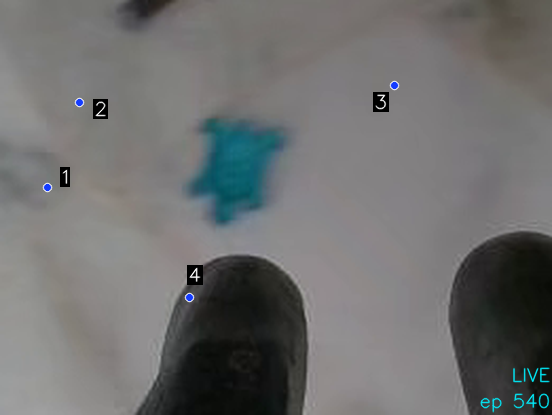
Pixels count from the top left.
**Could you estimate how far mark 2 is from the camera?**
782 mm

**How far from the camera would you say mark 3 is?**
761 mm

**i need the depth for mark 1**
755 mm

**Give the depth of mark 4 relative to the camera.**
118 mm

